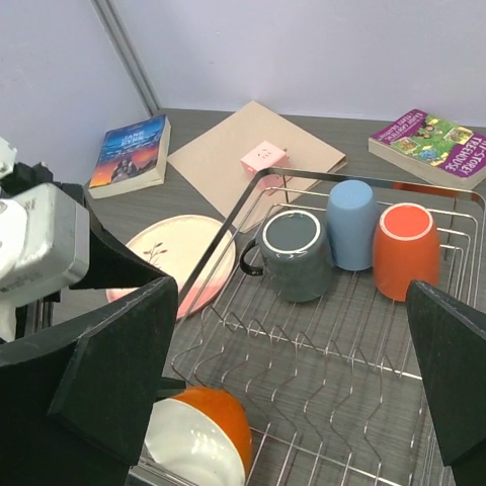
Operator: If the orange mug located at [407, 238] were pushed to the plate located at [172, 243], would it move closer to the viewer or farther from the viewer?
Robot: Farther
Operator: Find the adjoining light blue cup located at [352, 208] in the image. Is the plate located at [172, 243] to the right or left of it?
Robot: Left
Operator: With the plate located at [172, 243] as reference, answer right or left: where is the orange mug located at [407, 238] in the image?
Robot: Right
Operator: Estimate the width of the grey mug located at [292, 240]: is it above 6 centimetres? True or false?
Robot: True
Operator: To get the orange mug located at [407, 238] over to the grey mug located at [292, 240], would it have to go right or left in the image?
Robot: Left
